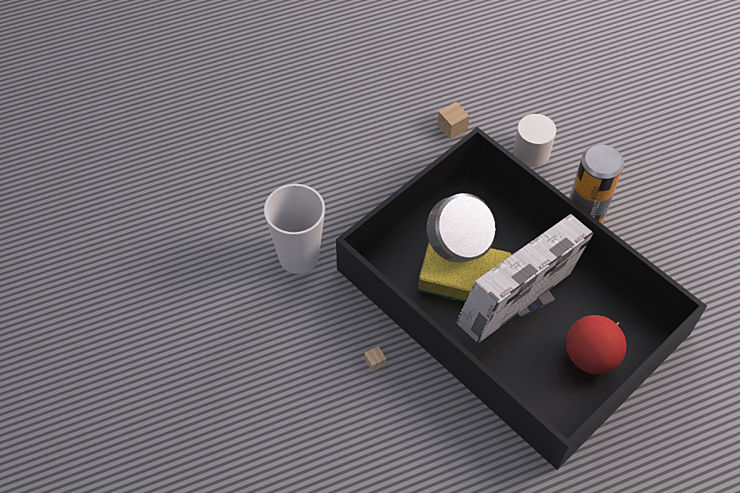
3D dist the cup seen at (296,216) to the point at (688,299): 0.50 meters
3D dist the can seen at (597,179) to the cylinder seen at (534,139): 0.15 meters
3D dist the point at (290,483) to the point at (629,329): 0.47 meters
3D dist the point at (127,183) to the point at (397,343): 0.44 meters
3D dist the point at (687,26) to the point at (552,142): 0.36 meters
the cylinder seen at (534,139) camera depth: 1.42 meters
the can seen at (597,179) observed depth: 1.30 meters
